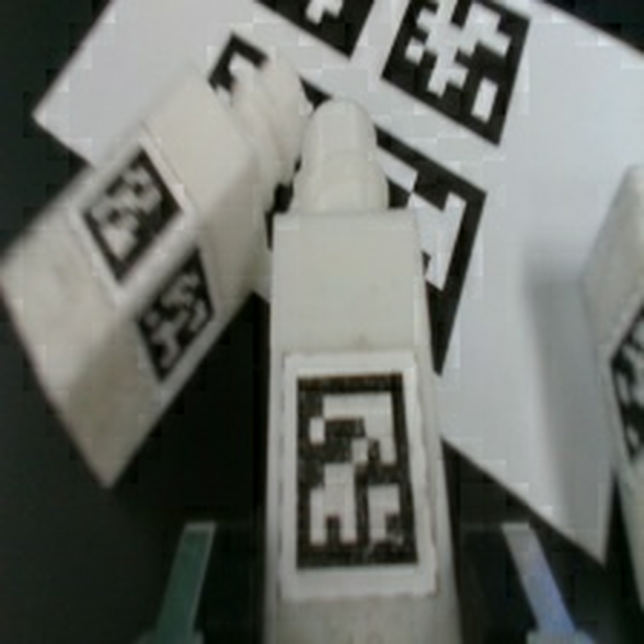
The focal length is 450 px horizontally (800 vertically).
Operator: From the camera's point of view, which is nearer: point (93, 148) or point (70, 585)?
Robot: point (70, 585)
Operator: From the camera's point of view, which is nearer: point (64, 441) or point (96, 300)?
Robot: point (96, 300)
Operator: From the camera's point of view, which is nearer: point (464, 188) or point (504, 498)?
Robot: point (504, 498)
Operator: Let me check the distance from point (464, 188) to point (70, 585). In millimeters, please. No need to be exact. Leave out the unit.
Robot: 143
